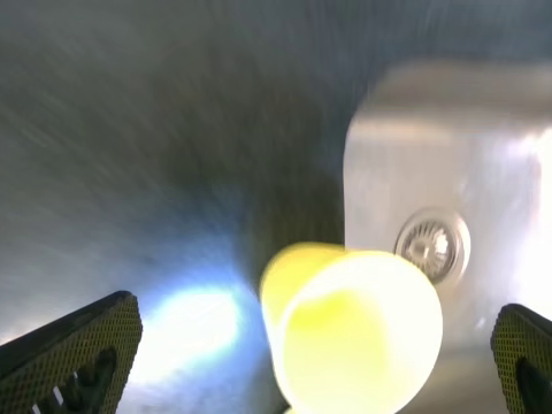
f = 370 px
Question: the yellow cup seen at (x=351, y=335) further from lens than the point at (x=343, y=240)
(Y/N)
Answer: N.

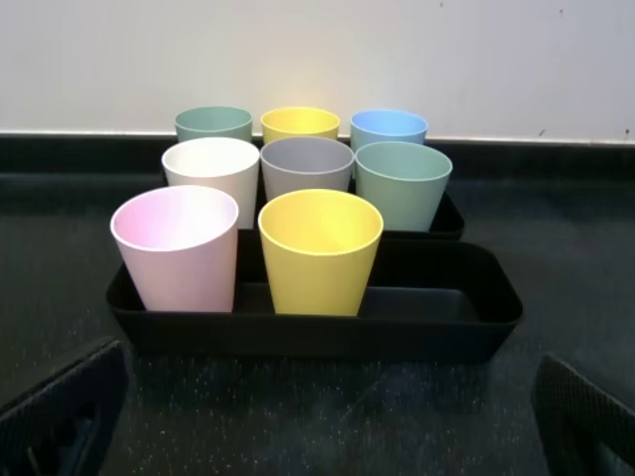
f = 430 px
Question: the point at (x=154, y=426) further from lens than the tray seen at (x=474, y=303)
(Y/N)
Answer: N.

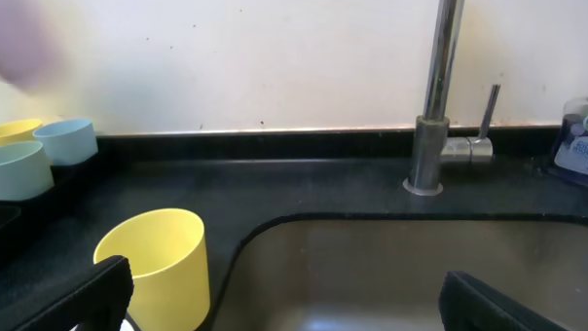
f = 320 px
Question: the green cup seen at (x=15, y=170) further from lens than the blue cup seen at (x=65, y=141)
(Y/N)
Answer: N.

